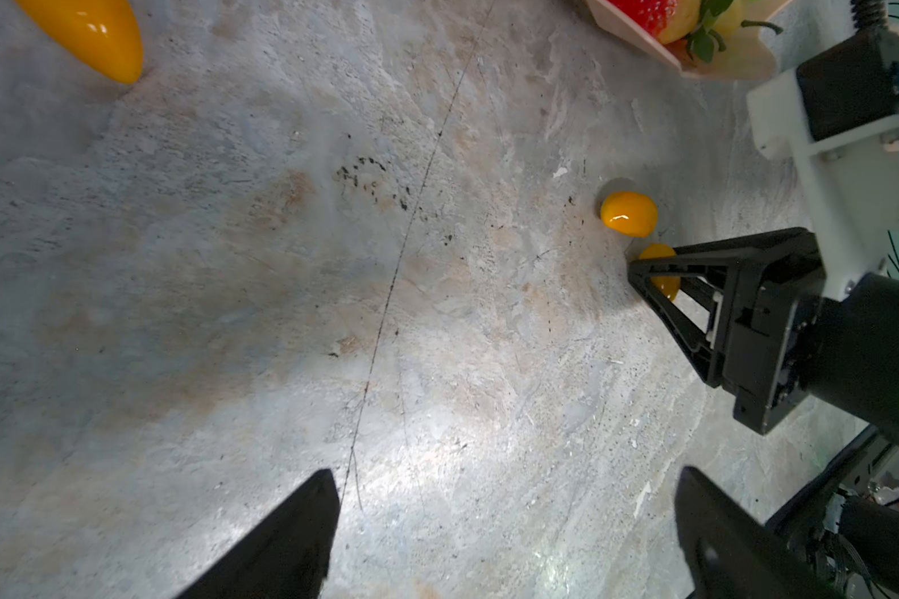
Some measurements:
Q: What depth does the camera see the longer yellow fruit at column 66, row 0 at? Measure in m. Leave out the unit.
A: 0.106
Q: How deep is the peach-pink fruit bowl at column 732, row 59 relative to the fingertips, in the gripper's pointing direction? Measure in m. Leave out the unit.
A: 0.175
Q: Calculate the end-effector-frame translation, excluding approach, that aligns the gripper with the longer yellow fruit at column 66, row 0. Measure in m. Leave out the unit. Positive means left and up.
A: [0.123, 0.102]
